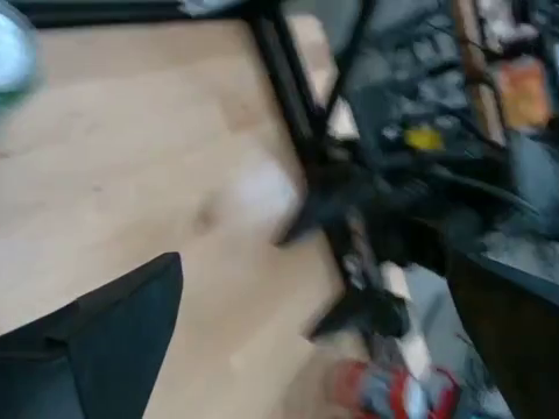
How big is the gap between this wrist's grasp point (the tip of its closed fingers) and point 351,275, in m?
0.553

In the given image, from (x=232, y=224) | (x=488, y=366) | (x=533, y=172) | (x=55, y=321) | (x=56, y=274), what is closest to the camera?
(x=55, y=321)

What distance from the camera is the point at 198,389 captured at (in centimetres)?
40.8

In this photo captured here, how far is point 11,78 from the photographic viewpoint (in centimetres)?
20.5

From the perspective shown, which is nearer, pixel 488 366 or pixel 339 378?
pixel 488 366

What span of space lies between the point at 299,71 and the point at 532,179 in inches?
15.31

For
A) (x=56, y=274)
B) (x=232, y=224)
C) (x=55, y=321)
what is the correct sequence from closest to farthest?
1. (x=55, y=321)
2. (x=56, y=274)
3. (x=232, y=224)

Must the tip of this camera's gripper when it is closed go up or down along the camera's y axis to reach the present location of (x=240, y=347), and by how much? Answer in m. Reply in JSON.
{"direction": "down", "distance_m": 0.149}

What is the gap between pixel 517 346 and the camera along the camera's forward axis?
0.082 meters

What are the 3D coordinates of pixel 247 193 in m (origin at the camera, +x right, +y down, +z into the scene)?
(-0.042, -0.021, 0.500)

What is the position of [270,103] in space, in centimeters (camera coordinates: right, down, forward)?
(-1.3, -15.7, 55.8)

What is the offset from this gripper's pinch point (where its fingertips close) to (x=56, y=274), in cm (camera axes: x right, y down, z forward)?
(-20.0, 3.6, 21.1)

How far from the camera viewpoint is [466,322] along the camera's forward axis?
10.0 centimetres

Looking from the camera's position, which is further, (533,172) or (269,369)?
(269,369)

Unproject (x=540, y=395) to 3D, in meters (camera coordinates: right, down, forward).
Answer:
(0.053, 0.038, 0.076)

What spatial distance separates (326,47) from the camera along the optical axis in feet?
2.259

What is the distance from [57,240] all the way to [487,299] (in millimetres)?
336

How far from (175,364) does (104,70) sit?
12.11 inches

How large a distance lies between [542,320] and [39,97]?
0.382m

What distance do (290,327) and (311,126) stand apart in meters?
0.304

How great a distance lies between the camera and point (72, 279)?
0.329m

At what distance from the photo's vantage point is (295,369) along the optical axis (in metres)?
0.527

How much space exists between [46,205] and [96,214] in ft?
0.140

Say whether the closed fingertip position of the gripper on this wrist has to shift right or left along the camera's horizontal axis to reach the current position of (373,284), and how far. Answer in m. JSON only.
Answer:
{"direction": "right", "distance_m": 0.073}

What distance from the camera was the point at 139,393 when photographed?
0.270ft

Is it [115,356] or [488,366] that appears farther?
[488,366]

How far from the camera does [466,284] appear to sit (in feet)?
0.328
